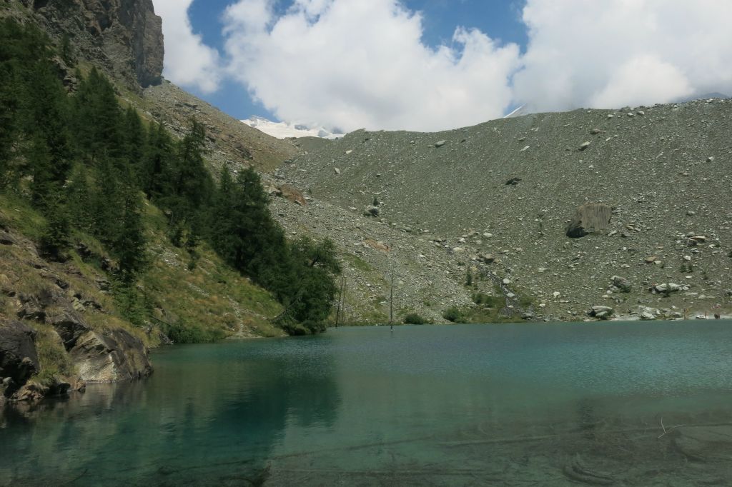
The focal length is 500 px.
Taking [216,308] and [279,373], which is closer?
[279,373]

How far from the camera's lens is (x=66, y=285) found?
96.1 ft

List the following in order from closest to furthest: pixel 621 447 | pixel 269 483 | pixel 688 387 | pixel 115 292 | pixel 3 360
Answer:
pixel 269 483
pixel 621 447
pixel 3 360
pixel 688 387
pixel 115 292

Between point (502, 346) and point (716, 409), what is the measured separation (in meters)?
25.6

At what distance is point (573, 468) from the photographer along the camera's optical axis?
12.9 metres

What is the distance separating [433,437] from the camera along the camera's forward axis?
15.9m

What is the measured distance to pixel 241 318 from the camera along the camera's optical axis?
57375 millimetres

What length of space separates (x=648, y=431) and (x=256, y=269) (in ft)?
187

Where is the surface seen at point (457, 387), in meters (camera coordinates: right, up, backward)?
(4.57, -7.17, -24.81)

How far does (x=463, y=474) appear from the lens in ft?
41.2

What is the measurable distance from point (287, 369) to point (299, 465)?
741 inches

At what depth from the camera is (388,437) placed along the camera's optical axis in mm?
16109

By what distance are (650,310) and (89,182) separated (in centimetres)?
7762

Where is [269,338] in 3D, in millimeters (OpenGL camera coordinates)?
(-10867, -10786, -56312)

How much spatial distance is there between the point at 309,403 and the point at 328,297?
44792 millimetres

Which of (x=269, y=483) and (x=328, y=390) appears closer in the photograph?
(x=269, y=483)

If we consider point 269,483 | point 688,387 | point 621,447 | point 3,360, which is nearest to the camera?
point 269,483

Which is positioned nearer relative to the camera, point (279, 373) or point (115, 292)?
point (279, 373)

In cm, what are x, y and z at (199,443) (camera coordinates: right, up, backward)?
(-515, -618, -1536)

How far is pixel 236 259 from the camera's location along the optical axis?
6769cm

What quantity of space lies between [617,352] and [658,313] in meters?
45.8

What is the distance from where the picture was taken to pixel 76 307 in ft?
93.8

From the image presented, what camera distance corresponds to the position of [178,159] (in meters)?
69.2
